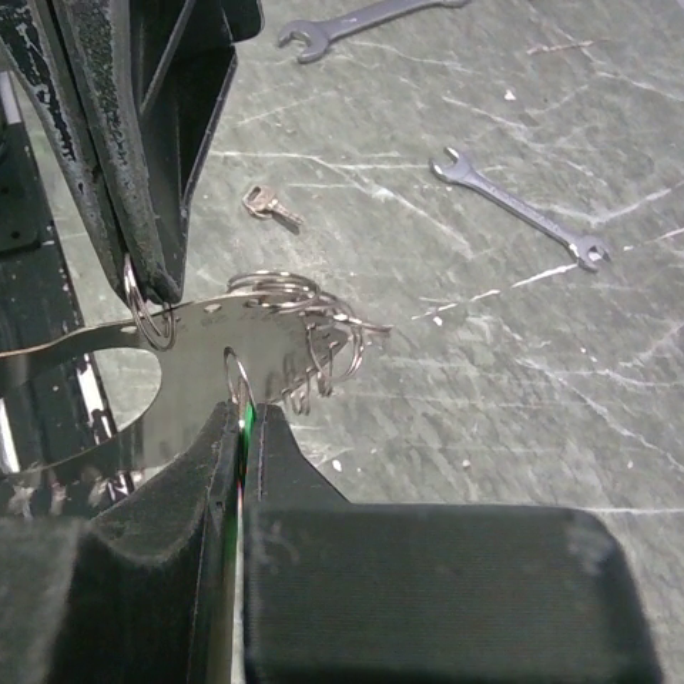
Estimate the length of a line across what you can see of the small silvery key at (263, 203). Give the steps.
Actual span ≈ 4.5 cm
Edge pixels: (249, 189), (287, 227)
Span in the image = √((287 − 249)² + (227 − 189)²) = 54 px
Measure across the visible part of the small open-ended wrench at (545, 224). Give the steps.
Actual span ≈ 15.4 cm
Edge pixels: (451, 165), (603, 260)
Span in the image = √((603 − 451)² + (260 − 165)²) = 179 px
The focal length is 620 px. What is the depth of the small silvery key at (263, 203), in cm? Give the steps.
Distance = focal length × actual span ÷ span in the image = 620 × 4.5 ÷ 54 = 51.7 cm
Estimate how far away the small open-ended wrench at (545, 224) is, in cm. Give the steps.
Distance = focal length × actual span ÷ span in the image = 620 × 15.4 ÷ 179 = 53.3 cm
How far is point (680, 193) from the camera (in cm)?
57.2
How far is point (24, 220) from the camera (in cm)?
45.6
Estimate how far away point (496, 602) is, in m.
0.031
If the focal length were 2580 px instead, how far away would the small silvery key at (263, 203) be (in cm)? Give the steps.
Distance = focal length × actual span ÷ span in the image = 2580 × 4.5 ÷ 54 = 215.0 cm
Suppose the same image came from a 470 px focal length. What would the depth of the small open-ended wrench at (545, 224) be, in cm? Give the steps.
Distance = focal length × actual span ÷ span in the image = 470 × 15.4 ÷ 179 = 40.4 cm
